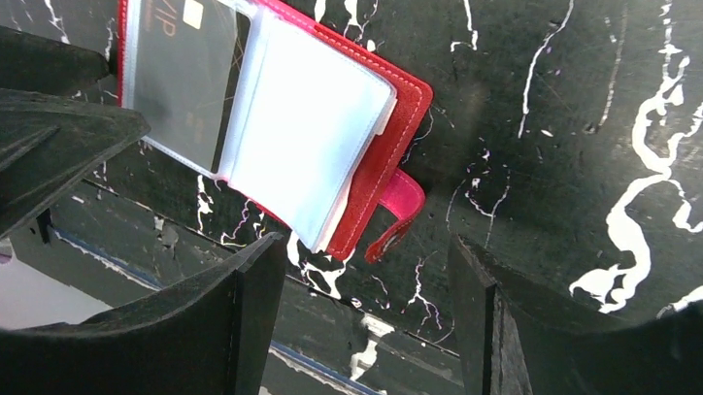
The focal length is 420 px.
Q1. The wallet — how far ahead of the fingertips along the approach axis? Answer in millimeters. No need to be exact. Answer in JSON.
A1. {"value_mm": 69}

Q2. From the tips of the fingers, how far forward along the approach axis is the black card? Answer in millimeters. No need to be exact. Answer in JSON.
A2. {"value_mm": 91}

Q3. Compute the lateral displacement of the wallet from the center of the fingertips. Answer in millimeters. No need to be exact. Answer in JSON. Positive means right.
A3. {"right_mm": -39}

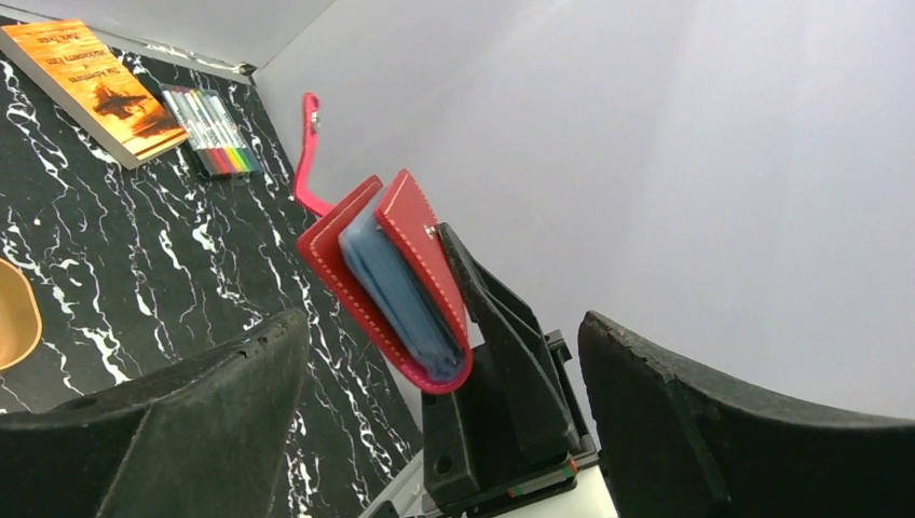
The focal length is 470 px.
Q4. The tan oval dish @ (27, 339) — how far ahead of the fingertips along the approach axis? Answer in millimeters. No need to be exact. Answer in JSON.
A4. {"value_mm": 109}

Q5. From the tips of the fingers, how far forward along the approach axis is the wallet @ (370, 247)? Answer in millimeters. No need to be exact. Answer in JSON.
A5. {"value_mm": 23}

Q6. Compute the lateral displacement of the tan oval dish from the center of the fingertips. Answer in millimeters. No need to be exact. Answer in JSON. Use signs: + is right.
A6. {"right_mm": -339}

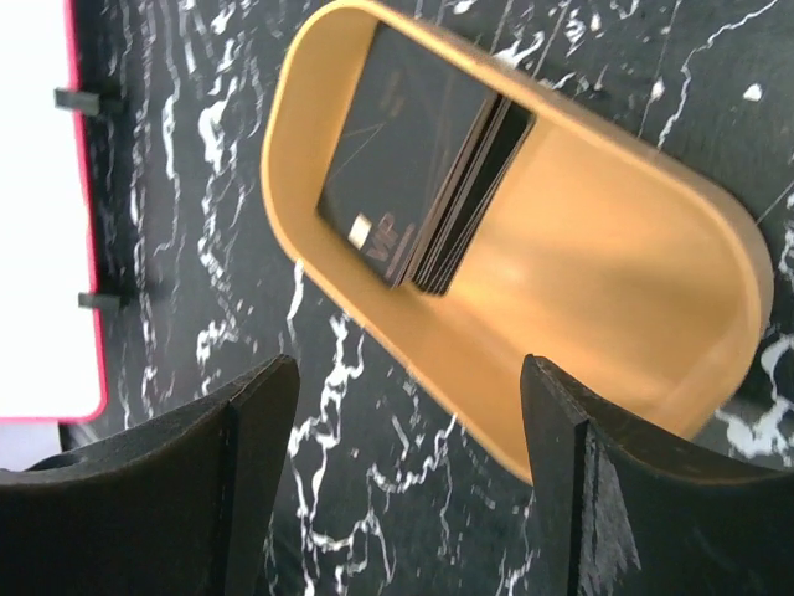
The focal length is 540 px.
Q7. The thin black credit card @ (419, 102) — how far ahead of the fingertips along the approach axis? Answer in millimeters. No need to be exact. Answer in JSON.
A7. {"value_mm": 93}

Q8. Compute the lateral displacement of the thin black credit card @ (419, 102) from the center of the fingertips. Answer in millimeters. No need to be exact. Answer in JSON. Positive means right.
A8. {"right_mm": 4}

